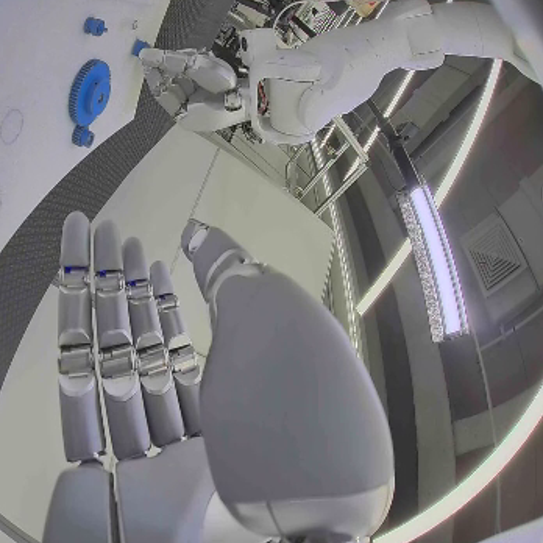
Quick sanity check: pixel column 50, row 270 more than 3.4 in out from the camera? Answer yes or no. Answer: Yes
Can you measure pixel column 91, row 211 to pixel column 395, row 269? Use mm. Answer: Estimated: 1919 mm.
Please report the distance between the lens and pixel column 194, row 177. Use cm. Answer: I'd estimate 127.0 cm.
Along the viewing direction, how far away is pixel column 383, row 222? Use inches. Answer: It's roughly 109.5 in from the lens.
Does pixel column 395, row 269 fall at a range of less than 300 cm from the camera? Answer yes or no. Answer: Yes
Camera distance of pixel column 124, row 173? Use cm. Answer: It's 39.9 cm away.
